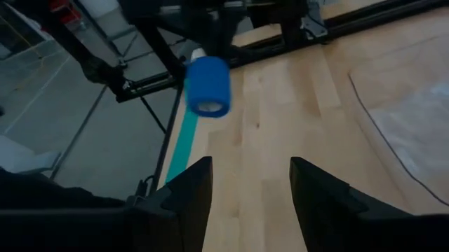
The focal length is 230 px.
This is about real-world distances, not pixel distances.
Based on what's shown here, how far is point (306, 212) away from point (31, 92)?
4.711 meters

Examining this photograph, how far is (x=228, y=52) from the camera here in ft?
0.849

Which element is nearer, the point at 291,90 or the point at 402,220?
the point at 402,220

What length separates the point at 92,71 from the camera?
702 mm

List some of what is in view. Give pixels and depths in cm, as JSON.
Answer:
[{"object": "bandage", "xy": [209, 85], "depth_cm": 22.8}]

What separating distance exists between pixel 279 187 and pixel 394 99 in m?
0.277

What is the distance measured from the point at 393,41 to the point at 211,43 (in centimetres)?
48.5

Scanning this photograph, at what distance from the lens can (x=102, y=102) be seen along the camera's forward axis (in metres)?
2.530

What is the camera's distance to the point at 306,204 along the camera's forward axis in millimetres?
83

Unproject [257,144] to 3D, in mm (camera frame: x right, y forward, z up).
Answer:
(67, 483, -37)

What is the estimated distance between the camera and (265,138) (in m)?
0.484

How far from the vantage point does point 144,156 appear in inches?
68.96

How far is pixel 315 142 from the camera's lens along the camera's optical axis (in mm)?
434

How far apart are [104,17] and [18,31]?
2335 millimetres

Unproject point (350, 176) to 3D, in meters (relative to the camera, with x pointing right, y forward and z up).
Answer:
(0.206, 0.373, -0.083)

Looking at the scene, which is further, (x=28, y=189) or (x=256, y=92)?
(x=28, y=189)

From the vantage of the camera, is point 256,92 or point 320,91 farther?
point 256,92

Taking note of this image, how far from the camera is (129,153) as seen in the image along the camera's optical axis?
1.835 m
